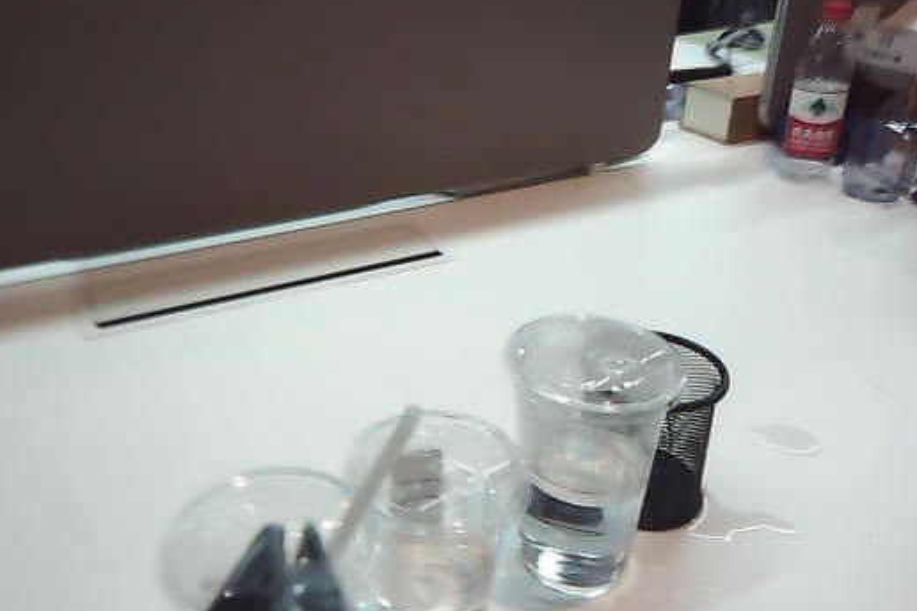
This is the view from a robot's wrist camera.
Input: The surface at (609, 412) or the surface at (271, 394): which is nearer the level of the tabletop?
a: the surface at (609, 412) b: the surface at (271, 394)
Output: b: the surface at (271, 394)
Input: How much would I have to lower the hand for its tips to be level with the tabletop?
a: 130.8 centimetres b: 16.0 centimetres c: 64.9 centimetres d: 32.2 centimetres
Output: d: 32.2 centimetres
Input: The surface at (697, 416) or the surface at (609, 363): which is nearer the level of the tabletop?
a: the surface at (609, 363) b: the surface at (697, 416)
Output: b: the surface at (697, 416)
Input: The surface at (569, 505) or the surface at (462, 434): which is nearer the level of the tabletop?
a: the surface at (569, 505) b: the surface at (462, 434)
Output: a: the surface at (569, 505)
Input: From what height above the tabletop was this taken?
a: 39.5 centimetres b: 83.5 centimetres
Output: a: 39.5 centimetres
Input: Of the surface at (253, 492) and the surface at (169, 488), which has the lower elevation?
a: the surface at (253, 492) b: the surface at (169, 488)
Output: b: the surface at (169, 488)
